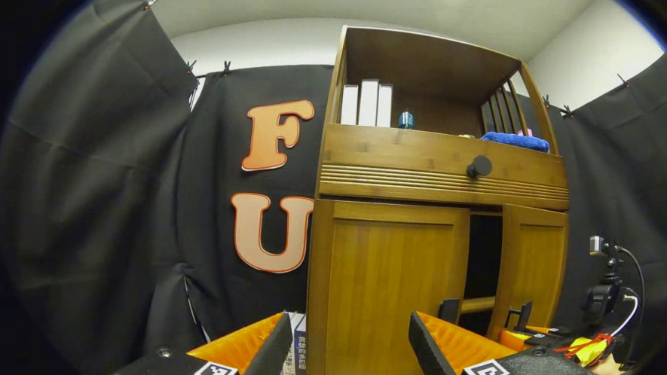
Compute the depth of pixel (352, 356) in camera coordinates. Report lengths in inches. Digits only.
13.2
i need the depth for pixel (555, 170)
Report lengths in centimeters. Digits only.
37.3
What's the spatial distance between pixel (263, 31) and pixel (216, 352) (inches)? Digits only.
92.2
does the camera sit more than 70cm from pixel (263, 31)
yes
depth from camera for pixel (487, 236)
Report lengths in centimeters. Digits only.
37.4
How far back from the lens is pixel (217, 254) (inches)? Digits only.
33.1
